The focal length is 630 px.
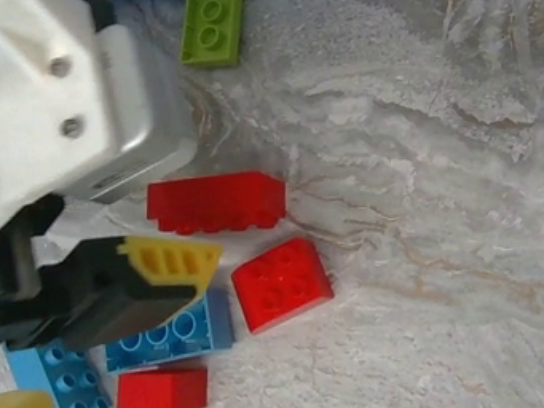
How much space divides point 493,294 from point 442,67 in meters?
0.115

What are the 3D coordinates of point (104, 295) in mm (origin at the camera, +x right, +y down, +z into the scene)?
(-58, 32, 231)

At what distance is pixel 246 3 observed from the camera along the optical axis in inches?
14.30

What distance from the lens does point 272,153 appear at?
33.9cm

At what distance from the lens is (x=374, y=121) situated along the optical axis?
1.037 feet

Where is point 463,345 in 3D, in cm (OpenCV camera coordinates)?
(8.8, 6.5, 27.9)

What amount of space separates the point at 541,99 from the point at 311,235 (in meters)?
0.132

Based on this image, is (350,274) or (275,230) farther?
(275,230)

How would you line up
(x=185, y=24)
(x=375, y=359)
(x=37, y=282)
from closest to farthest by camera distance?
1. (x=37, y=282)
2. (x=375, y=359)
3. (x=185, y=24)

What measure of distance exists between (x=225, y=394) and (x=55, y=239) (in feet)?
0.480

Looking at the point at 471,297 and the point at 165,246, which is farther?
the point at 471,297

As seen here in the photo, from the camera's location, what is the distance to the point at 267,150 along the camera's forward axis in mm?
341

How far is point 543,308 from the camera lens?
266 mm

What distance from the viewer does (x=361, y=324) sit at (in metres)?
0.302

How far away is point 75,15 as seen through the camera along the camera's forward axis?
18.4cm

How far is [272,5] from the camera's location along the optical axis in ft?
1.167

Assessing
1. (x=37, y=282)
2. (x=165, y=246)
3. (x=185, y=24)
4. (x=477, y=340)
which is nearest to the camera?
(x=37, y=282)

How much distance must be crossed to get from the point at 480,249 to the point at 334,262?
0.073m

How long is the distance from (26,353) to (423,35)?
0.265 m

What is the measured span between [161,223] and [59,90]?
151mm

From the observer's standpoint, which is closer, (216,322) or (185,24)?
(216,322)

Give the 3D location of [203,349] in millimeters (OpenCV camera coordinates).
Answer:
(-32, 71, 312)

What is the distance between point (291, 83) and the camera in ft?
1.119
